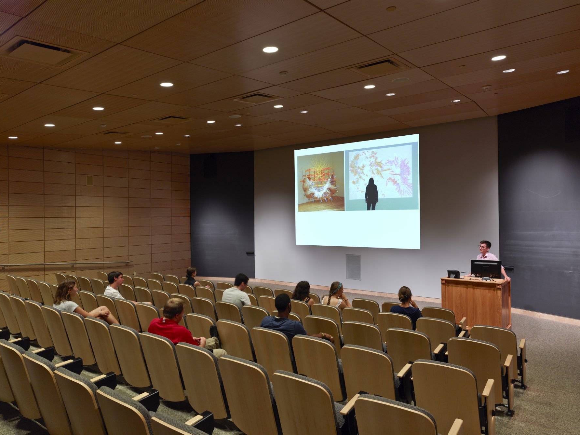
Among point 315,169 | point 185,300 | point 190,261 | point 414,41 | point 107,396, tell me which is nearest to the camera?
point 107,396

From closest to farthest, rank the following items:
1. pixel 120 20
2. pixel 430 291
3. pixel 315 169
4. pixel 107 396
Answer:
pixel 107 396
pixel 120 20
pixel 430 291
pixel 315 169

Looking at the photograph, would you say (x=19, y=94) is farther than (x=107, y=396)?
Yes

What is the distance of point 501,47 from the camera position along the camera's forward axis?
15.6ft

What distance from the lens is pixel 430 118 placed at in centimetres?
858

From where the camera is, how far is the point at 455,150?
8969 millimetres

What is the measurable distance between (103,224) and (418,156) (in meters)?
8.68

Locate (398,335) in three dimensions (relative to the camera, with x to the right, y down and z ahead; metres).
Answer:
(0.99, 1.08, 3.74)

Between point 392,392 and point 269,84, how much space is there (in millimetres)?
4537

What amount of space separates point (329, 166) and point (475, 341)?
7.78m

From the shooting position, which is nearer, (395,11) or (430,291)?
(395,11)

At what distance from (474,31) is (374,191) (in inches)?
229

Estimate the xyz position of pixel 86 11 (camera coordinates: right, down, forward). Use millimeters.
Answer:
(-1763, -1786, 3570)

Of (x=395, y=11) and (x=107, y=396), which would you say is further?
(x=395, y=11)

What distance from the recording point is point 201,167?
13334 millimetres

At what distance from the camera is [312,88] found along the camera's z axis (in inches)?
247

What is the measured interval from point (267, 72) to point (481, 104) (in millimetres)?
4234

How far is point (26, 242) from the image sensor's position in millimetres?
10271

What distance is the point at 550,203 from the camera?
7568 millimetres

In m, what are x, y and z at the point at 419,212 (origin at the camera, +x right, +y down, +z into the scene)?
(2.99, -0.11, 9.45)

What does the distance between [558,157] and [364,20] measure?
18.0 ft

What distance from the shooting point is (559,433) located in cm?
342

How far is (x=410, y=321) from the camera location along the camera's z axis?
4.47 meters
